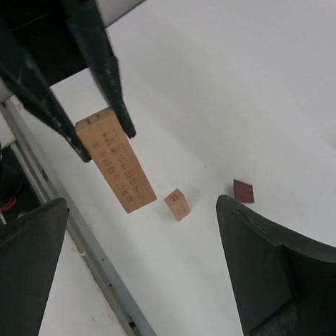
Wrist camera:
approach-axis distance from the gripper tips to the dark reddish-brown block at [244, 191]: 16.0 centimetres
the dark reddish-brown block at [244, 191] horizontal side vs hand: right
